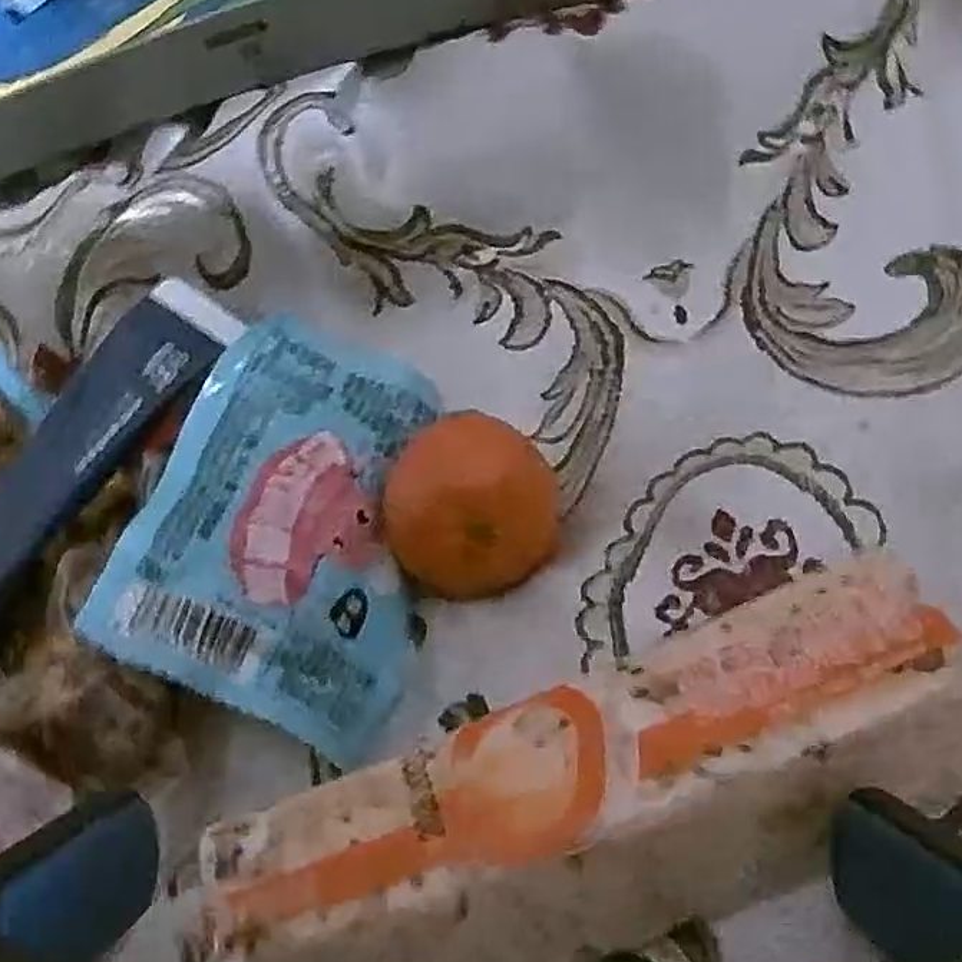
Q1. How wide do my fingers need to spread to hold the small orange?
A1. roughly 3.6 cm

Q2. How far from the camera would you say the small orange is?
A2. roughly 21.5 cm

Q3. What's the camera depth reading for the packet seen at [254, 584]?
A3. roughly 21.0 cm

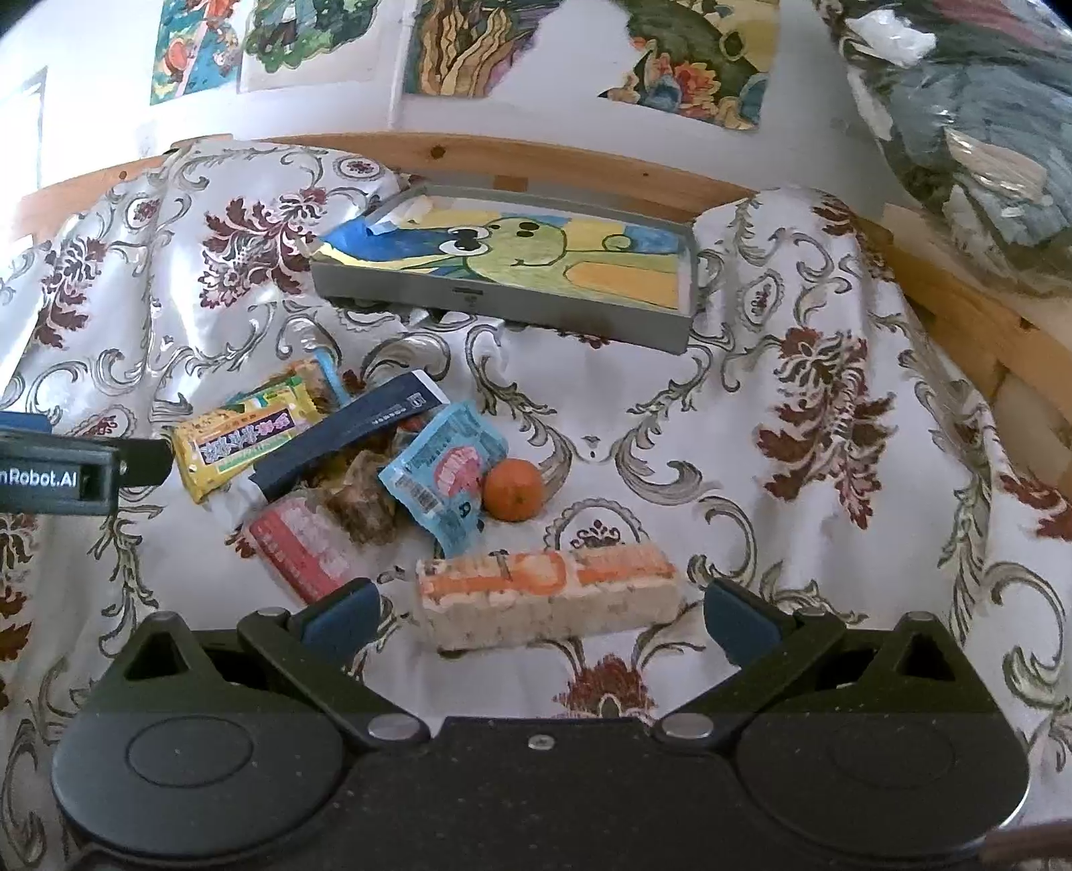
Q4. How far from the camera would you say the small orange is?
A4. roughly 29.0 cm

Q5. What's the camera depth reading for the packet seen at [437, 476]?
A5. roughly 27.4 cm

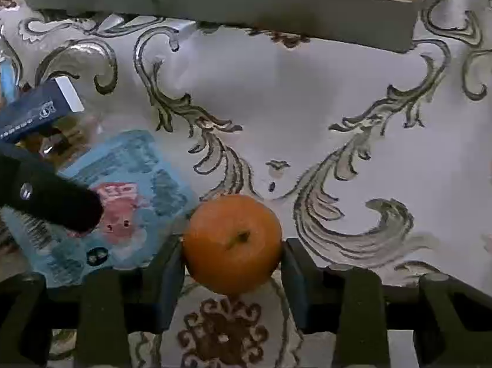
Q6. How far from the camera would you say the small orange is?
A6. roughly 13.0 cm

